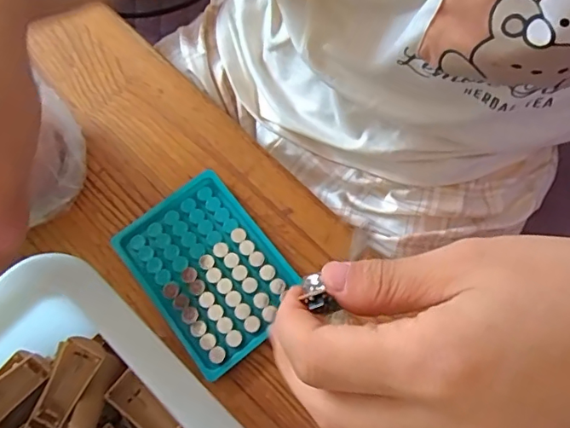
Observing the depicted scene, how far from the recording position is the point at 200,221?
1.286 feet

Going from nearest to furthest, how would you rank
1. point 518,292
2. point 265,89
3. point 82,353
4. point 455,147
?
point 518,292
point 82,353
point 455,147
point 265,89

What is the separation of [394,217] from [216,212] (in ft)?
0.465

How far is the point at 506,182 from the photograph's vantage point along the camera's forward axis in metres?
0.406

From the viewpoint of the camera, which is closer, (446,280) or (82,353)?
(446,280)

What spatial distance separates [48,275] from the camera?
259mm

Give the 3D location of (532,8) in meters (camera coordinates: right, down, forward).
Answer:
(0.099, -0.082, 0.202)

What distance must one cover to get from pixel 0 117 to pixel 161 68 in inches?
9.93

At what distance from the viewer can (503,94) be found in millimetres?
276

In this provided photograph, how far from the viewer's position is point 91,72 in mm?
437

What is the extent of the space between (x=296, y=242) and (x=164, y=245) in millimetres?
101

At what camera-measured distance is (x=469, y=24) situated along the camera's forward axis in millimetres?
230

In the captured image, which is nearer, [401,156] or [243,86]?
[401,156]

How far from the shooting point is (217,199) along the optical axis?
397 mm

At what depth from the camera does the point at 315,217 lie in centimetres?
39.2

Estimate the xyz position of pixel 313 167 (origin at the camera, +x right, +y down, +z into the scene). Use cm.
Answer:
(2.4, -3.9, 42.4)

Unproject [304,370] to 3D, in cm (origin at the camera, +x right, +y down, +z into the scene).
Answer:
(0.6, 4.6, 14.9)

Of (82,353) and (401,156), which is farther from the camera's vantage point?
(401,156)

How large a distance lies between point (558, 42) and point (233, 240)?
24.9cm

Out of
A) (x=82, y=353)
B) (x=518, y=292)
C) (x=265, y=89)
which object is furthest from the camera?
(x=265, y=89)

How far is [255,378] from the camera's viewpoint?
0.356 metres

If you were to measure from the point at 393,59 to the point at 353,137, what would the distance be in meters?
0.108

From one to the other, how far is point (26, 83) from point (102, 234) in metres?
0.201
